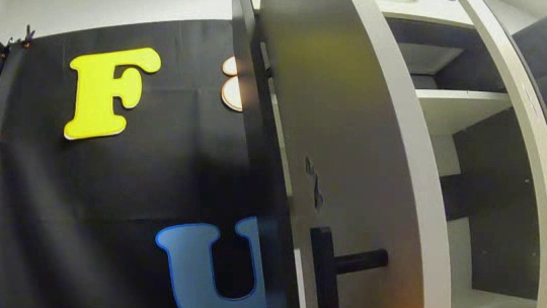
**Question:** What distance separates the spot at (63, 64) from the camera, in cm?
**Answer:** About 79.0 cm.

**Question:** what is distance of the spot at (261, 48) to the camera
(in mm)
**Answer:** Around 441 mm.

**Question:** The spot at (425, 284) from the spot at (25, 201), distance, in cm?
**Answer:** Somewhere around 86.6 cm.

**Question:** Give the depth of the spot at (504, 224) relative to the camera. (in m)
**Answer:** Roughly 0.573 m.

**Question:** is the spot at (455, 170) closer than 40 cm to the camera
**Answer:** no

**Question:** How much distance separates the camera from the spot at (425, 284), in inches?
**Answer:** It's roughly 4.4 in from the lens.

